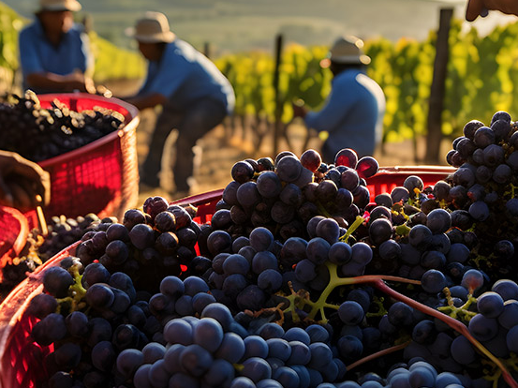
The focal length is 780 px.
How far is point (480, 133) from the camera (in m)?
0.904
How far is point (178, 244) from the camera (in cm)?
85.1
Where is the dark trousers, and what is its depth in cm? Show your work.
Position in the image: (183, 143)
Edge pixels: (149, 183), (210, 101)
Apparent size = √((210 − 149)² + (183 − 101)²) = 102 px
Real size ≈ 55.9 cm
Depth = focal length × real size / apparent size = 780 × 55.9 / 102 = 427.5 cm
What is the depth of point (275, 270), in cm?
79.8
